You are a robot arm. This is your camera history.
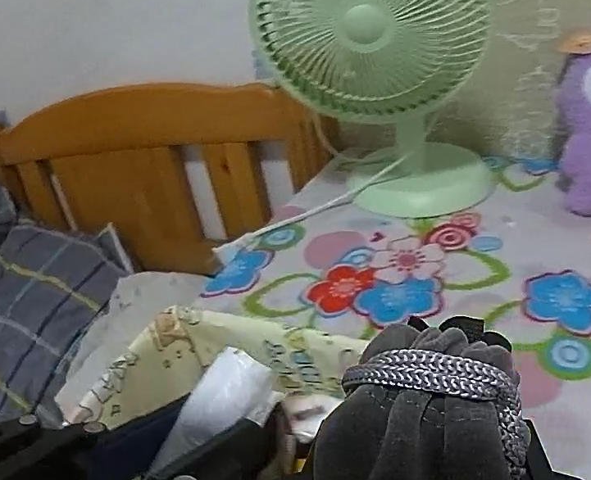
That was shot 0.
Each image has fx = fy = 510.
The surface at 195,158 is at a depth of 87.0 centimeters.
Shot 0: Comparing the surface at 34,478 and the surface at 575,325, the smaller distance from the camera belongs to the surface at 34,478.
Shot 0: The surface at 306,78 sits 45.7 centimeters from the camera.
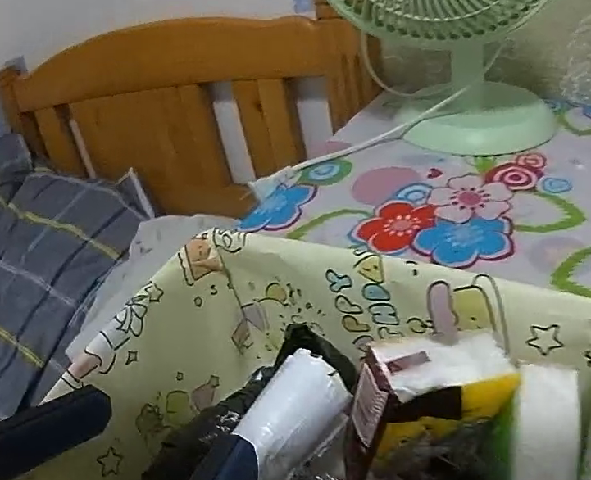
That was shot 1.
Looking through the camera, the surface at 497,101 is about 50.0 centimeters away.
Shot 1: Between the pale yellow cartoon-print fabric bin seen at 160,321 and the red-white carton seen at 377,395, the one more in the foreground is the red-white carton.
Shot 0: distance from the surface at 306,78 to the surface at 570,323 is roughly 31.7 centimeters
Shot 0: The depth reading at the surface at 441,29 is 39.3 centimeters.
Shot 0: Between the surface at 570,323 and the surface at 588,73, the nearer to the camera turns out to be the surface at 570,323.
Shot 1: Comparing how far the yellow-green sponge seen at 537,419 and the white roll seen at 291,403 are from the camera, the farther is the white roll.
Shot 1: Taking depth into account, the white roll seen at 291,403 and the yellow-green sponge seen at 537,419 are 8.3 centimeters apart.
